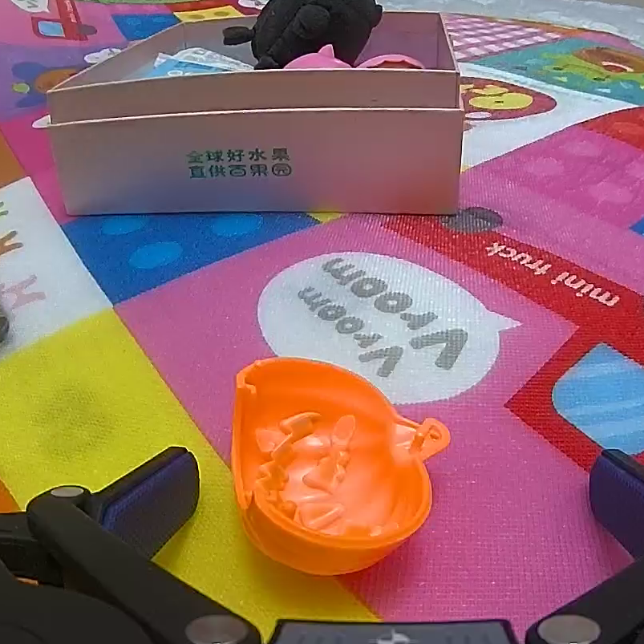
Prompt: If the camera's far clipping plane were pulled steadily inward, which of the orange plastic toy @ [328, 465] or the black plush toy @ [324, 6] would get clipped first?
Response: the black plush toy

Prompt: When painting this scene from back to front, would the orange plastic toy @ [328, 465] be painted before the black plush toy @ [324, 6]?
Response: no

